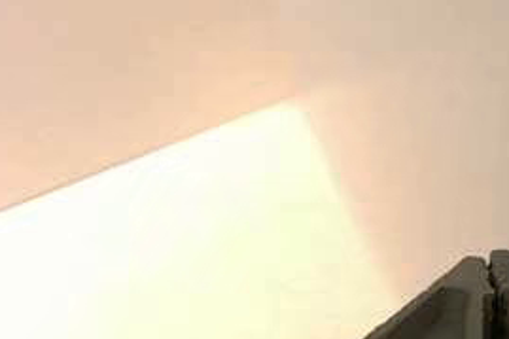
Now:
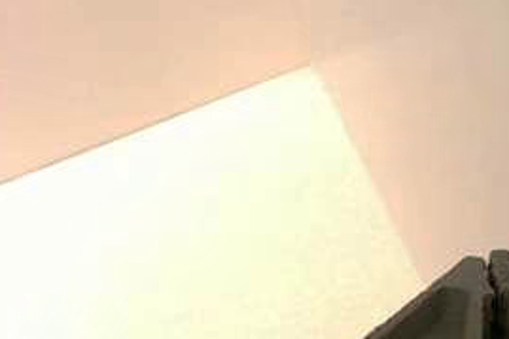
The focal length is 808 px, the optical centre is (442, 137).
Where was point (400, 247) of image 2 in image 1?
[385, 277]
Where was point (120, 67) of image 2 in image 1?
[108, 99]
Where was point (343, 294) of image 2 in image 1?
[329, 316]
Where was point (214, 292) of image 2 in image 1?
[203, 317]
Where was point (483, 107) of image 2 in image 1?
[458, 134]
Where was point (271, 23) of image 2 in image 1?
[255, 54]
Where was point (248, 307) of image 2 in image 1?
[236, 331]
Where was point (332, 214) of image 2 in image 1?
[317, 239]
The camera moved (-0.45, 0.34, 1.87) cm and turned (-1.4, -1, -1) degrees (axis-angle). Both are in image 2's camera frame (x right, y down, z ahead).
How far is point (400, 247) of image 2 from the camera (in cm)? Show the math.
In image 1: (385, 277)
Lens distortion: small
With the camera's turn undone = (385, 277) rotated by (1.4, 1, 1) degrees = (397, 256)
Shift in y = 256 − 247 = 9 px, too small to triangulate
Estimated depth ≈ 58.9 cm
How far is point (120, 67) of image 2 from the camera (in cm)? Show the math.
In image 1: (108, 99)
Lens distortion: small
With the camera's turn undone = (108, 99) rotated by (1.4, 1, 1) degrees = (125, 74)
Shift in y = 74 − 67 = 7 px, too small to triangulate
Estimated depth ≈ 58.1 cm
